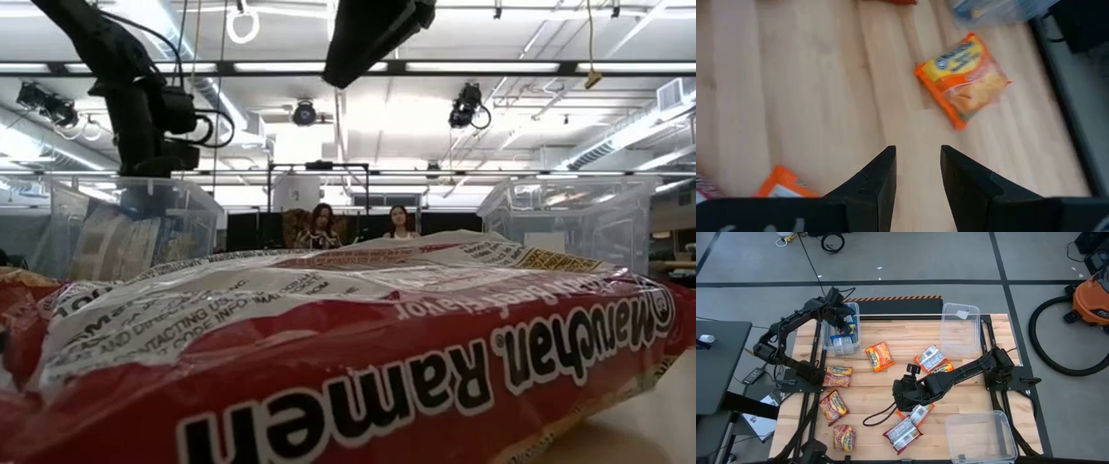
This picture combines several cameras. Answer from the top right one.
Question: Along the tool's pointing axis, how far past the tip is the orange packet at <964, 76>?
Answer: 23.0 centimetres

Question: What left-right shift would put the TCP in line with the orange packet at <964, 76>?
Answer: right by 8.7 centimetres

